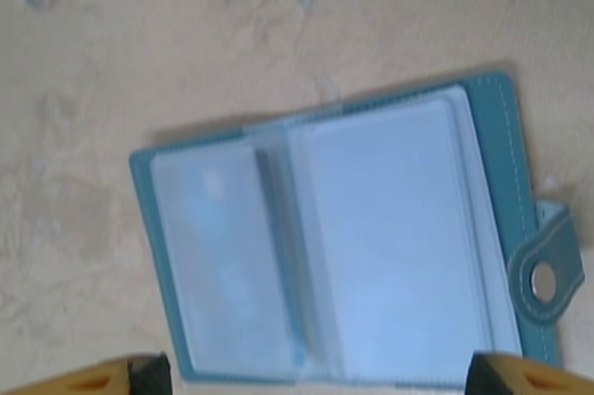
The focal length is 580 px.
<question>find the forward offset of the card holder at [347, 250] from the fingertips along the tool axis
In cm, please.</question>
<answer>10.3 cm</answer>
